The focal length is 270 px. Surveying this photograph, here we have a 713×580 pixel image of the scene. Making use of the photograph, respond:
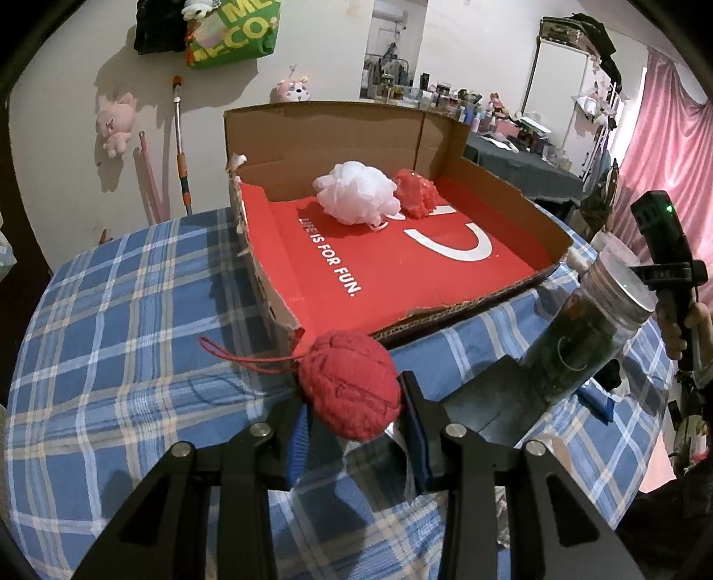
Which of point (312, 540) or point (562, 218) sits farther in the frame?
point (562, 218)

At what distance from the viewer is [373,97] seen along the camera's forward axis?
1027 mm

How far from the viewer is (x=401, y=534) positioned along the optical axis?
0.117 meters

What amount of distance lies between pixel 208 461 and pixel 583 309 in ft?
0.673

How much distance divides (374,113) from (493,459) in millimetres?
388

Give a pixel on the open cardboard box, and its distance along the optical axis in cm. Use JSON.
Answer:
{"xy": [490, 179], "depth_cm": 34.4}

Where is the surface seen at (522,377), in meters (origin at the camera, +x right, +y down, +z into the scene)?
(0.090, 0.037, 0.126)

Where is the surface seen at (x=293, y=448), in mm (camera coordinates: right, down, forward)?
(-19, 42, 74)

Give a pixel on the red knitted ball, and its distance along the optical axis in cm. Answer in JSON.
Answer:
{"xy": [350, 388], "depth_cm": 9.1}

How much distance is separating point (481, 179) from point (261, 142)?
321mm

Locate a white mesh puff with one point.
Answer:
[357, 196]

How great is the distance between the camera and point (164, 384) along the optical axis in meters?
0.156

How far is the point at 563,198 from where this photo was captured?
1144 mm

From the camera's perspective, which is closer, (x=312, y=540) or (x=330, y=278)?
(x=312, y=540)

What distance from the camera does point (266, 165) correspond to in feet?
0.958

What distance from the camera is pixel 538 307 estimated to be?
26.2 cm

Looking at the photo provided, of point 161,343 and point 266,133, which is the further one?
point 266,133

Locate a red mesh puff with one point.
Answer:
(417, 192)

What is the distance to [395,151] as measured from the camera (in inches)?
14.14

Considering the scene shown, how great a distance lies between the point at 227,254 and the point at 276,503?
0.235m

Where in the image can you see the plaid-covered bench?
(112, 321)

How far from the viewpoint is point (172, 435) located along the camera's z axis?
0.443ft
